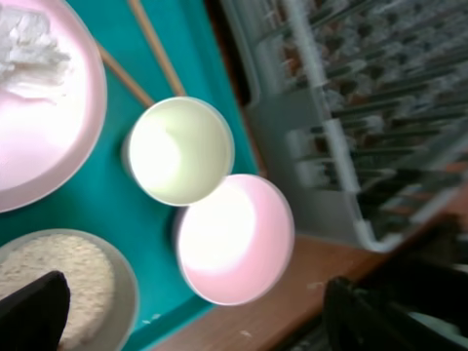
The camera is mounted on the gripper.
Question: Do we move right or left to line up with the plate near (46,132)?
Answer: Left.

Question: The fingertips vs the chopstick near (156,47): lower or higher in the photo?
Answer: Lower.

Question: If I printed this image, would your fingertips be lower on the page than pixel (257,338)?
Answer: No.

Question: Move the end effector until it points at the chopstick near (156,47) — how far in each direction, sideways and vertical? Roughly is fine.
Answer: 38 mm left and 51 mm up.

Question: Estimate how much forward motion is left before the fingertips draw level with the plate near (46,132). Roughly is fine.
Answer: 177 mm.

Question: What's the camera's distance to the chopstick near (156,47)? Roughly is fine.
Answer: 294 mm.

